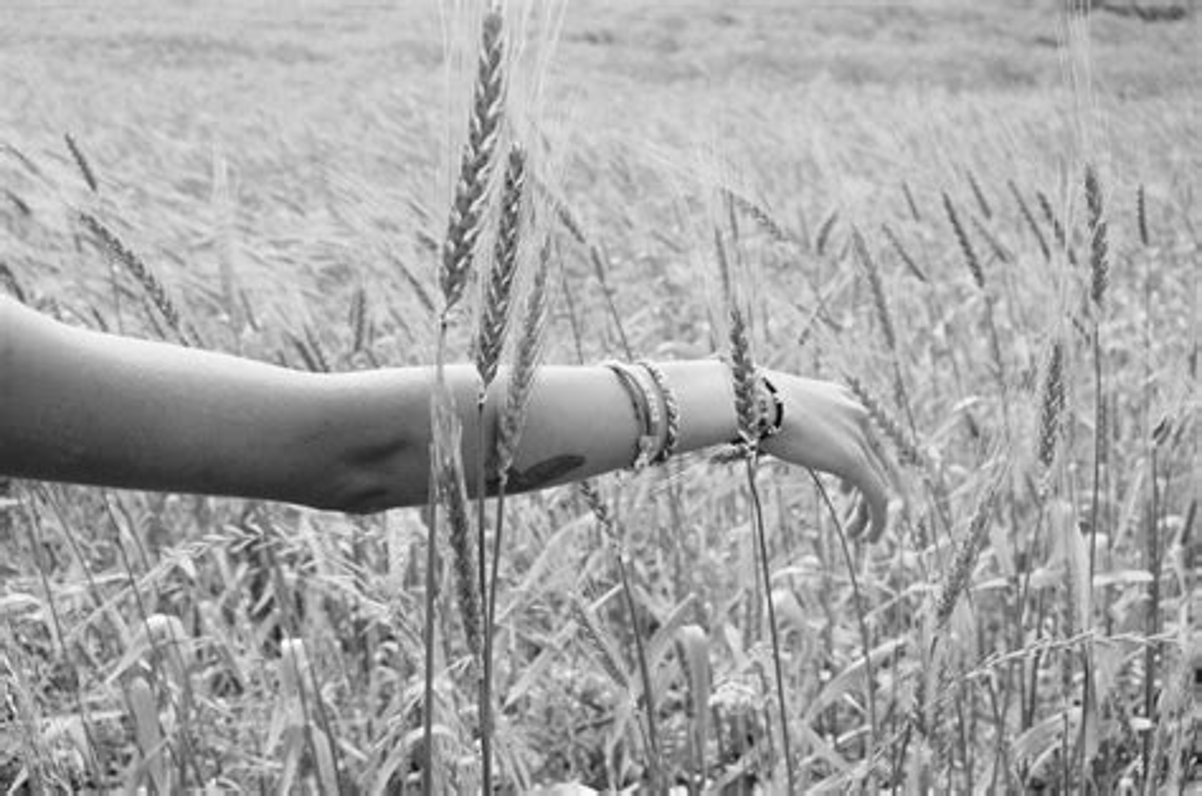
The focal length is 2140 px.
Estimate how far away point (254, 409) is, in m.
1.190
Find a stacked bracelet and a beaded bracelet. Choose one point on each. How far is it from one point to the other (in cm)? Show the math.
Stacked bracelet: at (650, 411), depth ≈ 131.4 cm
Beaded bracelet: at (640, 411), depth ≈ 131.5 cm
Difference in the image plane ≈ 0.6 cm
Depth difference = 131.5 - 131.4 = 0.1 cm
Total distance = √(difference in the image plane² + depth difference²) = √(0.6² + 0.1²) = 0.6 cm
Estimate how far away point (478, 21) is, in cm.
113.4
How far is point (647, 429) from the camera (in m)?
1.319
